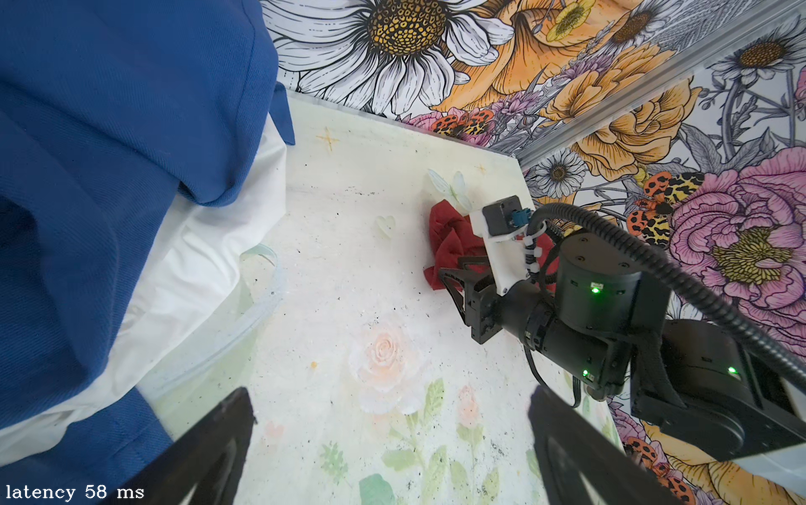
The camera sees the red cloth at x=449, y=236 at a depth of 17 inches.
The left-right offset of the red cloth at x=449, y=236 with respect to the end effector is 4 inches right.
